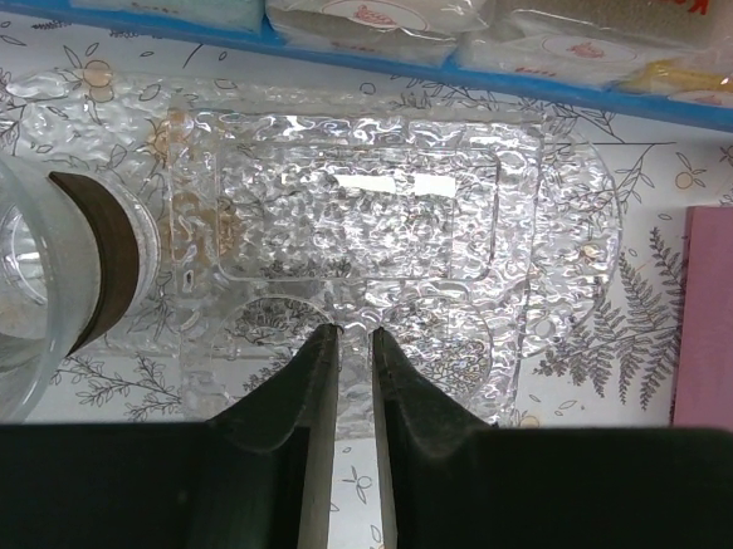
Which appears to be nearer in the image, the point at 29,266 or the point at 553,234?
the point at 29,266

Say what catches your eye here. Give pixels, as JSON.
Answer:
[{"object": "see-through cup", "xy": [43, 275]}]

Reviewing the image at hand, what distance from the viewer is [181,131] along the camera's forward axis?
0.668 ft

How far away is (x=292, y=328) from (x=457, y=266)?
0.080 meters

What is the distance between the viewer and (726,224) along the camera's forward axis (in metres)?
0.225

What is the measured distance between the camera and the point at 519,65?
0.617ft

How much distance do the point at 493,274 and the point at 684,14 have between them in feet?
0.385

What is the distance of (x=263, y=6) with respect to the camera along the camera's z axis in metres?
0.171

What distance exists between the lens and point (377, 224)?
217 mm

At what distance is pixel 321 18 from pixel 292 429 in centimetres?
13.7

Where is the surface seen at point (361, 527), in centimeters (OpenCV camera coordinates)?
(-0.2, 12.6, 24.3)

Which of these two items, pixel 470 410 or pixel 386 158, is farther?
pixel 470 410

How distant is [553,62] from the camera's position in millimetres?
180

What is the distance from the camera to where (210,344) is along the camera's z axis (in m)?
0.218

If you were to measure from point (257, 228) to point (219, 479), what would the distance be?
180mm

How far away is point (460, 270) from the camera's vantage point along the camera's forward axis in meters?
0.226

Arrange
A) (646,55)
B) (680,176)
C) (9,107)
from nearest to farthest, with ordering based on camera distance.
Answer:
(646,55) → (9,107) → (680,176)

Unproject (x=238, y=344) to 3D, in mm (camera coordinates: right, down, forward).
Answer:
(-57, 32, 220)
